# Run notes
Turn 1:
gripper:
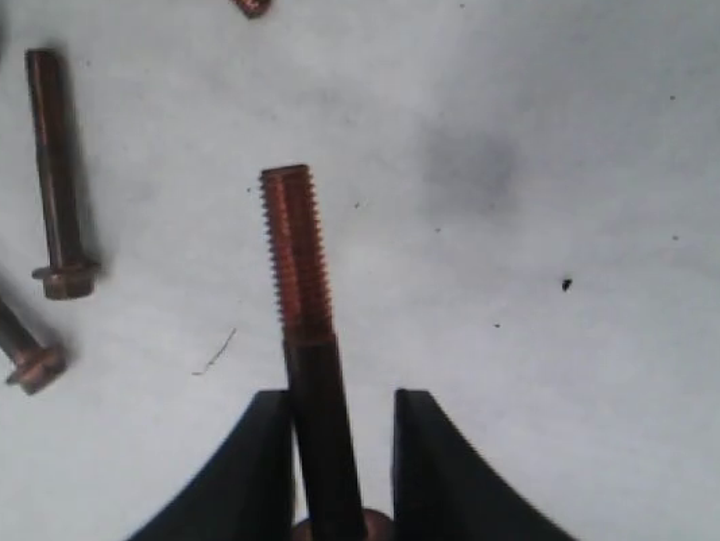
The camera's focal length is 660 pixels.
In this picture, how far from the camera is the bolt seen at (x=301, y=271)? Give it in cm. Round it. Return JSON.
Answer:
{"estimate_cm": 11}
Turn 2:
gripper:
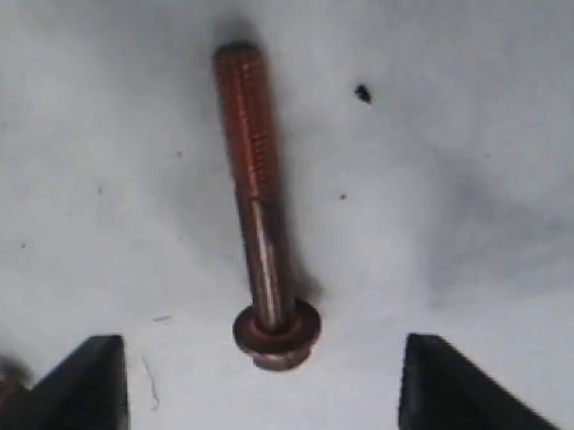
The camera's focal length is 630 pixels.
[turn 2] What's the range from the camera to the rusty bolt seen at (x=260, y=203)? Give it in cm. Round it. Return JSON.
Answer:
{"estimate_cm": 13}
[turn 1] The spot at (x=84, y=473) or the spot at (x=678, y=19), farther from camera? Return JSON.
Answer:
{"estimate": "spot at (x=84, y=473)"}
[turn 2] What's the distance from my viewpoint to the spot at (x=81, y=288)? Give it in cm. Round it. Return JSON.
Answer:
{"estimate_cm": 17}
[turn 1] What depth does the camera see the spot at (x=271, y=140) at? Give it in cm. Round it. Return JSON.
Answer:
{"estimate_cm": 20}
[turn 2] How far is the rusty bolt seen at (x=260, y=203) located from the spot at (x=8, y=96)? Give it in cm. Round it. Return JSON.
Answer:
{"estimate_cm": 6}
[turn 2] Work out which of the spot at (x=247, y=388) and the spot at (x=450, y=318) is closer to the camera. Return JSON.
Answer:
{"estimate": "spot at (x=450, y=318)"}
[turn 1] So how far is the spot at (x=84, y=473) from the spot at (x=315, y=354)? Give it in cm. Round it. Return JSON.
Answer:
{"estimate_cm": 18}
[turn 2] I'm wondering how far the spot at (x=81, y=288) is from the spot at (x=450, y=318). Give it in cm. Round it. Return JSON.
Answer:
{"estimate_cm": 10}
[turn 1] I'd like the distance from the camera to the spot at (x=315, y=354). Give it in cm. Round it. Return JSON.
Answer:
{"estimate_cm": 11}
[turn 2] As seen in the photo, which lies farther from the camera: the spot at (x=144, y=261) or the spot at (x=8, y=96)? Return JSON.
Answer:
{"estimate": "spot at (x=144, y=261)"}
